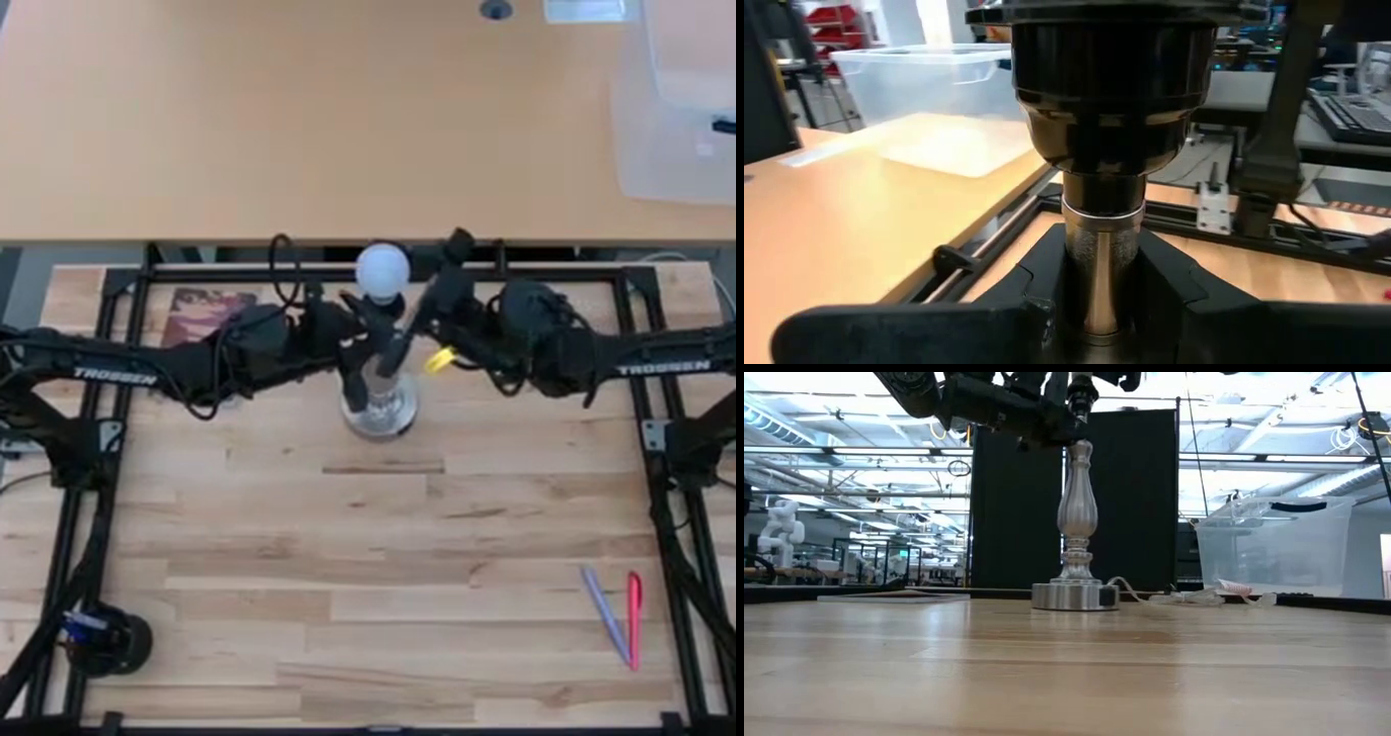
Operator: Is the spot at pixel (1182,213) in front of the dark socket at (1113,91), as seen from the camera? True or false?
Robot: False
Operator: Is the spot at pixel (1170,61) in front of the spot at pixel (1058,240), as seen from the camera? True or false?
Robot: True
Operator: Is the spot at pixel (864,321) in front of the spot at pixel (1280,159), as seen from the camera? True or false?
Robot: True
